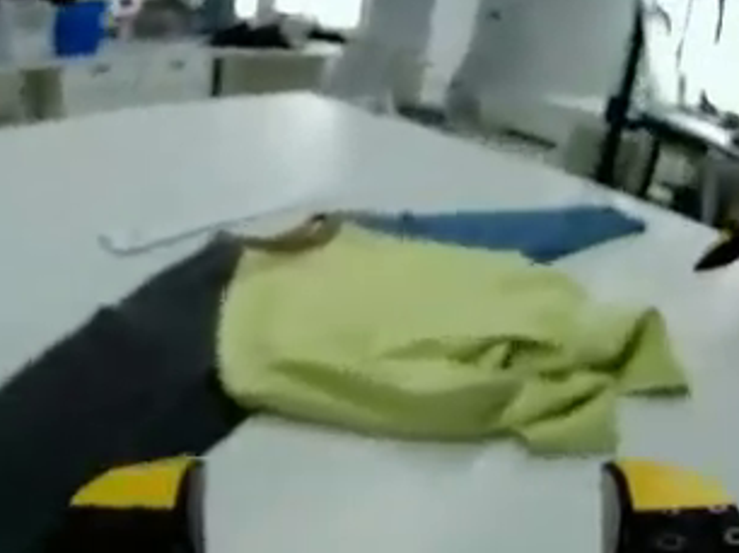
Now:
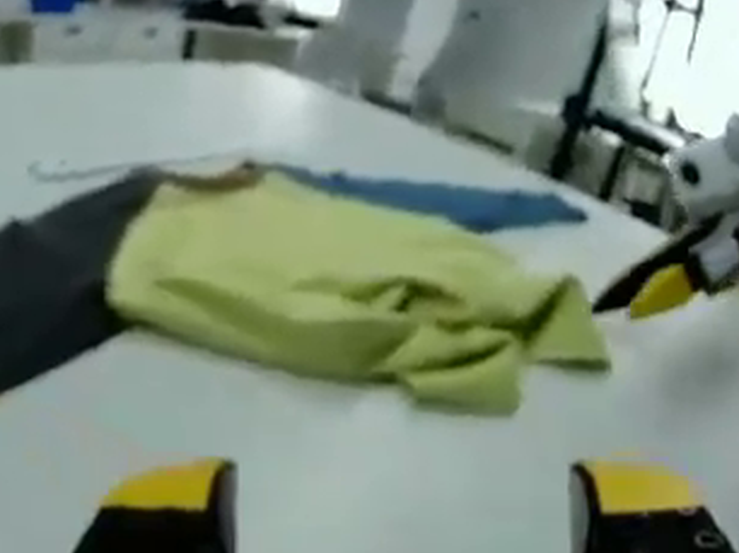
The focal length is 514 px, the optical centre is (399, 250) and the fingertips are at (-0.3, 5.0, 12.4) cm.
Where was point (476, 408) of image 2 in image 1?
[583, 449]
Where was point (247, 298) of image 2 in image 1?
[355, 371]
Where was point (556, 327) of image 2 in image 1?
[641, 359]
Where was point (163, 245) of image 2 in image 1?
[258, 320]
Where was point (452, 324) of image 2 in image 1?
[553, 373]
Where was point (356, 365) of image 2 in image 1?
[472, 425]
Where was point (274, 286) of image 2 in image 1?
[368, 349]
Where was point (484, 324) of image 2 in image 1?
[581, 369]
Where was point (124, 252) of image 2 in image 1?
[225, 334]
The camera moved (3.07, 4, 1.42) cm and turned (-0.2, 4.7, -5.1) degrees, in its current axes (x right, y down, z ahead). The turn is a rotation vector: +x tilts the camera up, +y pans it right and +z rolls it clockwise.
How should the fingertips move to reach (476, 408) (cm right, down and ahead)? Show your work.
Same point in image 1: (583, 449)
Lens distortion: too large to triangulate
Estimated depth ≈ 27.0 cm
Right of the camera ≈ 4.2 cm
Down from the camera ≈ 8.6 cm
Offset = (right, down, depth) - fingertips = (4.2, 8.6, 27.0) - (-0.3, 5.0, 12.4) = (4.5, 3.6, 14.6) cm
If I closed now, would that point be between the fingertips? no
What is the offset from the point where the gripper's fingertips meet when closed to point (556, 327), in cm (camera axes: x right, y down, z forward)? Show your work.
Same point in image 1: (641, 359)
Lens distortion: too large to triangulate
Estimated depth ≈ 34.0 cm
Right of the camera ≈ 10.9 cm
Down from the camera ≈ 5.3 cm
Offset = (right, down, depth) - fingertips = (10.9, 5.3, 34.0) - (-0.3, 5.0, 12.4) = (11.2, 0.3, 21.6) cm
If I closed now, would that point be between the fingertips? no
